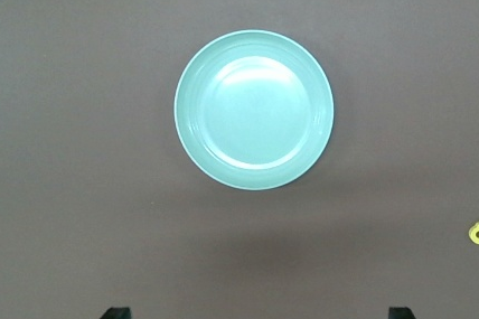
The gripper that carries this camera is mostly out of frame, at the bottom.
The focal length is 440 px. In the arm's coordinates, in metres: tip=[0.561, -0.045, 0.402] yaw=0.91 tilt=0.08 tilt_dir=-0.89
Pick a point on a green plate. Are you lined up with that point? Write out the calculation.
Green plate: pixel (254, 110)
Going straight down, the gripper lands at: (286, 150)
Offset right in the picture ≈ -0.039 m
Offset up in the picture ≈ 0.052 m
Picture right, in the arm's axes = (cos(yaw), sin(yaw)) = (cos(0.91), sin(0.91)) = (0.614, 0.790)
Picture up, in the arm's axes = (-sin(yaw), cos(yaw)) = (-0.790, 0.614)
Move = offset right * picture right + offset up * picture up = -0.039 * (0.614, 0.790) + 0.052 * (-0.790, 0.614) = (-0.065, 0.001) m
New position = tip + move = (0.561, -0.045) + (-0.065, 0.001) = (0.496, -0.044) m
Length of the move = sqrt((-0.065)^2 + 0.001^2) = 0.065 m
Lined up (within 0.02 m)? 0.065 >= 0.02, so no
